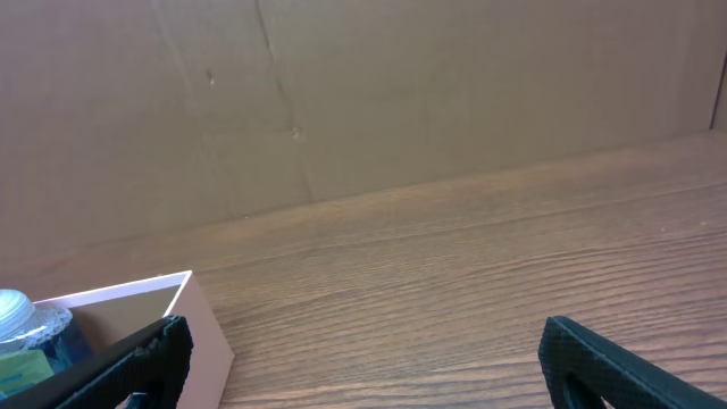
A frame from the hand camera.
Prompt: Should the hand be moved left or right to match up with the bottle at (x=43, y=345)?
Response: Left

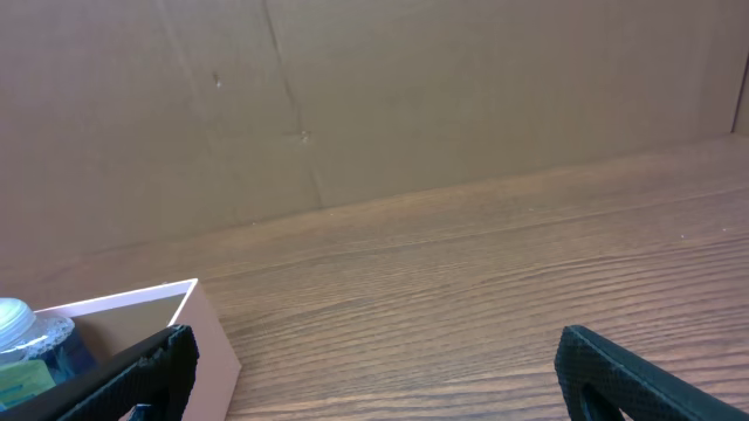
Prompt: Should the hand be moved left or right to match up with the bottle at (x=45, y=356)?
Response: Left

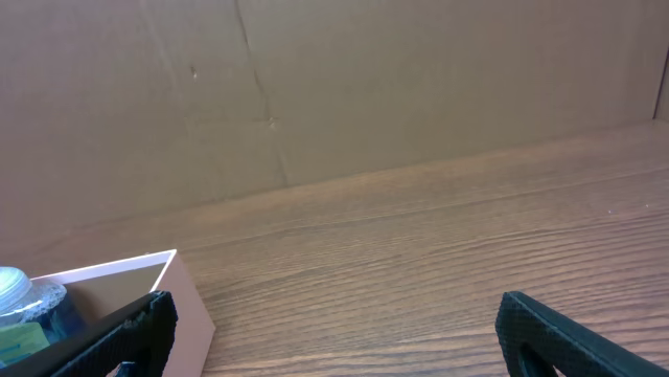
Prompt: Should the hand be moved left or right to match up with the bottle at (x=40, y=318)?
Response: Left

